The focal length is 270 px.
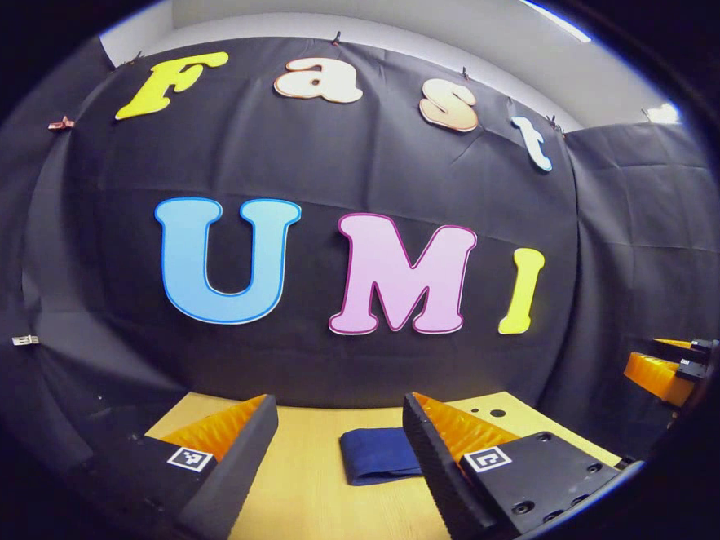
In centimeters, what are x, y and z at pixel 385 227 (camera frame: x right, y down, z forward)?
(5.5, -10.5, 55.6)

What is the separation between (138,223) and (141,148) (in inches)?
9.94

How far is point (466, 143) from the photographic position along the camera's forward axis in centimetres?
61.6

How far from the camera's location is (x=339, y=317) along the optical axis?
54.3 cm

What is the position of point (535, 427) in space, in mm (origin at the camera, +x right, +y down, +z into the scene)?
(547, 528, 512)

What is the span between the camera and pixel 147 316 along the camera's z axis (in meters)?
0.466

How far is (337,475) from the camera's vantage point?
382 millimetres

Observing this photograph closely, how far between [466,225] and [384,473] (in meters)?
0.675

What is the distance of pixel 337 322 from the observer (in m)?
0.544

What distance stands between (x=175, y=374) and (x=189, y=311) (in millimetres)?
278

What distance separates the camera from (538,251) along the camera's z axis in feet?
2.152

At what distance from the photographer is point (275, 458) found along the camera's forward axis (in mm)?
409

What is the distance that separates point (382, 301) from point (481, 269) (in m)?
0.279

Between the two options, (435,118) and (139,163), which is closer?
(139,163)

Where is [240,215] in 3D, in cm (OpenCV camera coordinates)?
(-25.2, -13.3, 50.1)

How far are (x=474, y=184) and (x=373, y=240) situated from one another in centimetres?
34.4

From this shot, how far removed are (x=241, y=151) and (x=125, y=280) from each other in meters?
0.453

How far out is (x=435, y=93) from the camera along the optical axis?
59.2 centimetres

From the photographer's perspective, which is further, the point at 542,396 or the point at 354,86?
the point at 542,396

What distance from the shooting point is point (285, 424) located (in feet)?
1.811
